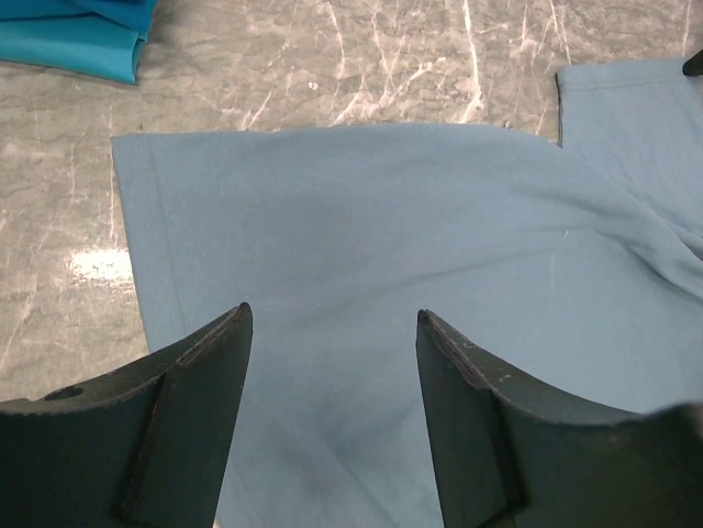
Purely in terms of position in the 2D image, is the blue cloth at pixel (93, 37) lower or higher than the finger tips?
higher

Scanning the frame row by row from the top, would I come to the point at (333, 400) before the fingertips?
no

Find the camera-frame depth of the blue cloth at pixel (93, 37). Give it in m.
0.266

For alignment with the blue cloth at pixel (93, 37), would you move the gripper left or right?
left

